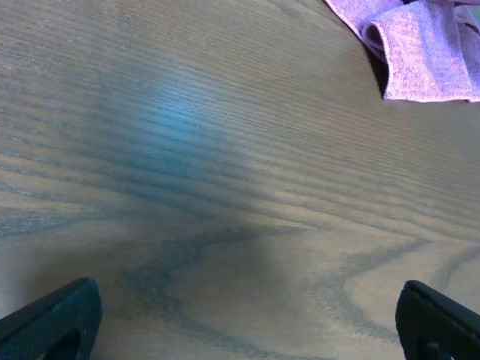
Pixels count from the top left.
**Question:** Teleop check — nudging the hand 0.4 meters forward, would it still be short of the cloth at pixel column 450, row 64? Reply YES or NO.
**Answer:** NO.

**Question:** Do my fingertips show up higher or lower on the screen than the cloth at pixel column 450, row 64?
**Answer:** Lower.

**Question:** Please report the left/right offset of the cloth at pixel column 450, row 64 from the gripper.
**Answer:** 0.216 meters right.

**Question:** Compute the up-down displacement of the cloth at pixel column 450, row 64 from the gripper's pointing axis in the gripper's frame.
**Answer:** 0.033 meters up.

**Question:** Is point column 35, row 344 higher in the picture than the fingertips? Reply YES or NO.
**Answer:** NO.

